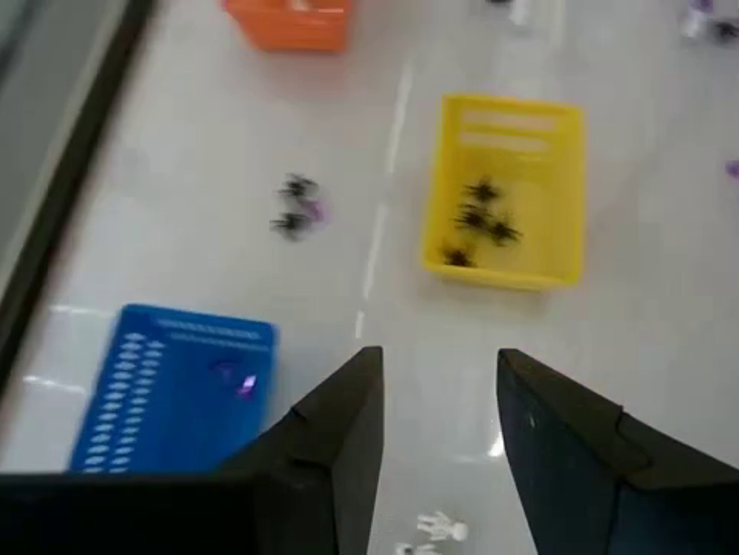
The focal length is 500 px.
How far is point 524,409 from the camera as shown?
0.283 feet

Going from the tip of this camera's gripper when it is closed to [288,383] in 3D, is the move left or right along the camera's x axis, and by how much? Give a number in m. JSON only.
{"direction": "left", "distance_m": 0.078}

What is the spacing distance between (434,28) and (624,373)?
369 mm

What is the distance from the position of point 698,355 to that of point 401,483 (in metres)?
0.25

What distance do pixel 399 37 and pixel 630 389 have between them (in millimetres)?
385

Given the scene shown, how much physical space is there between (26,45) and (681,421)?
2067 millimetres

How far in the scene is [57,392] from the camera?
0.40m

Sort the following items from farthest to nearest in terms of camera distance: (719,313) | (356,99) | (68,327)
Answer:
(356,99), (68,327), (719,313)

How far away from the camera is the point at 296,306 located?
0.41 metres

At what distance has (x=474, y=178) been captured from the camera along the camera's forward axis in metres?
0.43

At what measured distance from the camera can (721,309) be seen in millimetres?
380

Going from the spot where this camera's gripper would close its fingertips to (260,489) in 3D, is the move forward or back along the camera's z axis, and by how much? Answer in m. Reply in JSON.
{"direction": "back", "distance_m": 0.073}

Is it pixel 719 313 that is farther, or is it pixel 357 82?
pixel 357 82

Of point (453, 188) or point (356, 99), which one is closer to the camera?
point (453, 188)

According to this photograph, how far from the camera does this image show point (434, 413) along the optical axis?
14.53 inches

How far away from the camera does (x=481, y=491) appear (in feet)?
1.14

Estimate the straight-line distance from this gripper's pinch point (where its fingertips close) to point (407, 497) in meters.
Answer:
0.28

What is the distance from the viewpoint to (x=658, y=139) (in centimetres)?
43.5

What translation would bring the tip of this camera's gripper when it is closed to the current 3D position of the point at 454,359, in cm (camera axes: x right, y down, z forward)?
(5.0, 4.3, 27.3)

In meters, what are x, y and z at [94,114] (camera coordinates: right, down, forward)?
(-0.253, -0.150, 0.472)

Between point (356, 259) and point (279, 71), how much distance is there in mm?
213

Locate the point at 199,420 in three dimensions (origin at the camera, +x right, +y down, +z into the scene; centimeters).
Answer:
(-12.7, 10.7, 37.8)

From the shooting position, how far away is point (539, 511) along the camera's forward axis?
0.265 feet

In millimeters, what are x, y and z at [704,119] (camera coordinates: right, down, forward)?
(307, -145, 439)

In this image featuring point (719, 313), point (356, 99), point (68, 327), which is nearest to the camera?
point (719, 313)

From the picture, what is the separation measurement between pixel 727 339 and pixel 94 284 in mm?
512

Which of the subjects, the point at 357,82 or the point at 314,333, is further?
the point at 357,82
